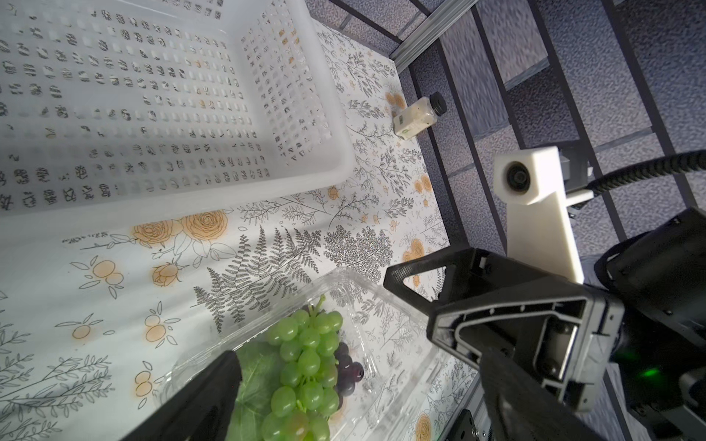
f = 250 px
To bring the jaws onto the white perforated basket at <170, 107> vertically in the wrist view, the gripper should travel 69 mm up.
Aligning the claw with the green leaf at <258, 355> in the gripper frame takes 85 mm left and 108 mm down.
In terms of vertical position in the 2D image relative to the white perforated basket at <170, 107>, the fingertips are further down.
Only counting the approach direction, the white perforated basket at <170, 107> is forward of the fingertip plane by 206 mm.
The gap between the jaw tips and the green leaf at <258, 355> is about 158 mm.
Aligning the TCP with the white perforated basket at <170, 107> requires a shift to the left.
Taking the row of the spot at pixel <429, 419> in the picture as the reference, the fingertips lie above it.
